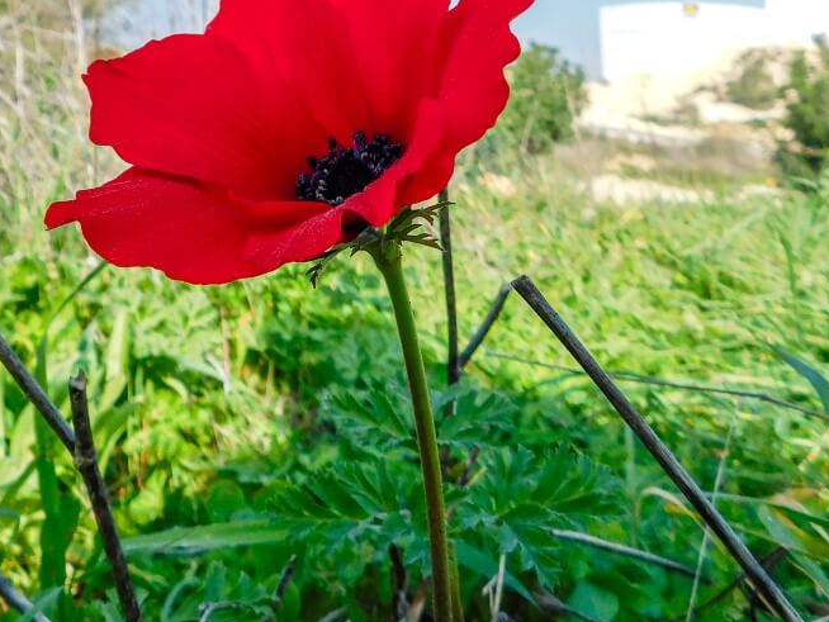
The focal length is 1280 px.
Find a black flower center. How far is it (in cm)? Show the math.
Location: (346, 167)
Endpoints: (295, 195), (397, 143)
Apparent size = √((397 - 295)² + (195 - 143)²) = 114 px
Real size ≈ 1.4 cm
Depth = focal length · real size / apparent size = 1280 · 1.4 / 114 = 15.7 cm
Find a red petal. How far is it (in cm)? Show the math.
Location: (194, 228)
Endpoints: (47, 215), (337, 242)
Apparent size = √((337 - 47)² + (242 - 215)²) = 291 px
Real size ≈ 3.2 cm
Depth = focal length · real size / apparent size = 1280 · 3.2 / 291 = 14.1 cm
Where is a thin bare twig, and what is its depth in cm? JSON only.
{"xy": [102, 501], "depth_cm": 16.4}
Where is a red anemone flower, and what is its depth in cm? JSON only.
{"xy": [298, 107], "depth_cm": 15.9}
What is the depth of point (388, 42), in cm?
15.4
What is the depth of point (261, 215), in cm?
14.1
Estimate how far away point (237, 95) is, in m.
0.156
